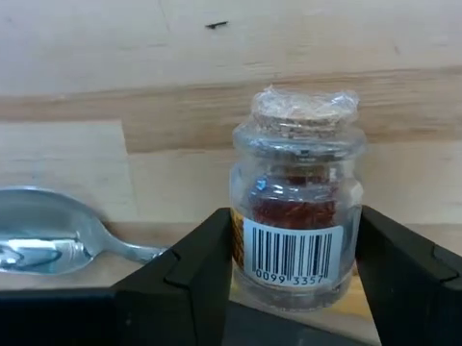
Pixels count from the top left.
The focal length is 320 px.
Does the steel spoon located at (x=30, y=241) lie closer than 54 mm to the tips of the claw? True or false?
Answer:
false
